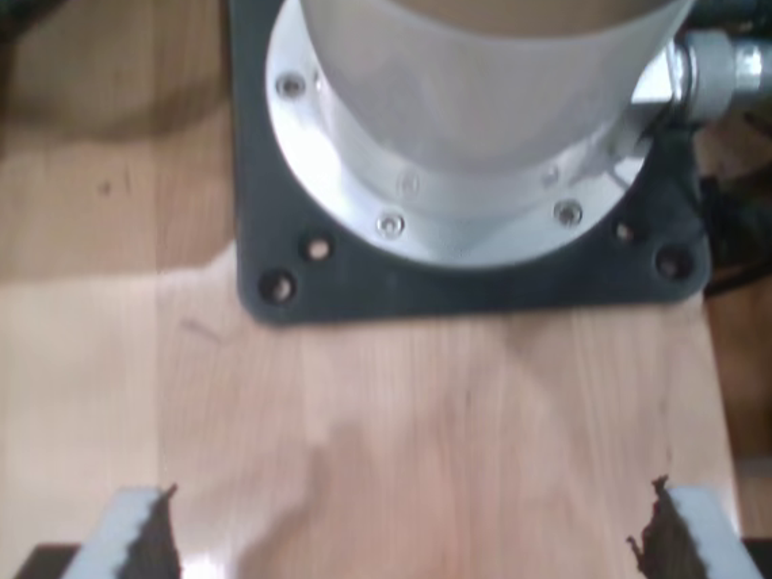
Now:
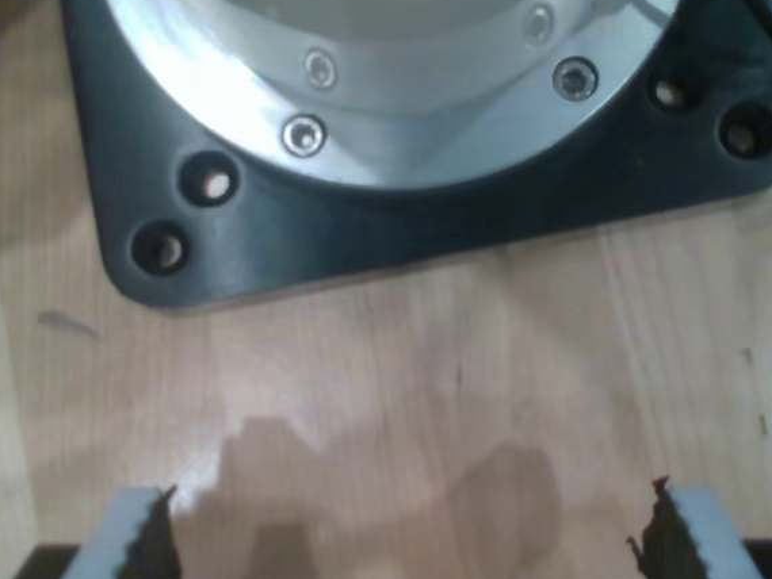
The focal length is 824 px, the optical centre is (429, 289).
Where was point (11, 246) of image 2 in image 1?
[169, 272]
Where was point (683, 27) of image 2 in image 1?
[637, 193]
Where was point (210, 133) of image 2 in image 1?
[324, 215]
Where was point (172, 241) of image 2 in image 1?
[284, 282]
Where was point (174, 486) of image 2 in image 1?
[261, 452]
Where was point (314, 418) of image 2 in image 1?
[365, 417]
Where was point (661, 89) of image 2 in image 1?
[620, 228]
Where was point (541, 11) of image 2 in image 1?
[551, 171]
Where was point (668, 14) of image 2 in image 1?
[629, 183]
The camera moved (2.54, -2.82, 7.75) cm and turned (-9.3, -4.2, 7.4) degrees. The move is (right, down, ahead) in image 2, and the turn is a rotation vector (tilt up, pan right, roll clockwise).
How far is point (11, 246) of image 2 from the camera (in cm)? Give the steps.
In image 1: (169, 272)
Lens distortion: small
Without the rotation = (169, 272) rotated by (9.3, 4.2, -7.4) degrees = (222, 168)
Shift in x = 222 - 11 = 211 px
Pixels from centre = 222 - 429 = -207 px
Depth = (focal length * move right - pixels from centre * move ahead) / shift = (824 * 2.54 - (-207) * 7.75) / 211 = (2092.96 - (-1604.25)) / 211 = 3697.21 / 211 = 17.5 cm
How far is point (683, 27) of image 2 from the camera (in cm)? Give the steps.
In image 1: (637, 193)
Lens distortion: small
Without the rotation = (637, 193) rotated by (9.3, 4.2, -7.4) degrees = (687, 18)
Shift in y = 18 - 27 = -9 px, too small to triangulate
Estimated depth ~ 17.0 cm
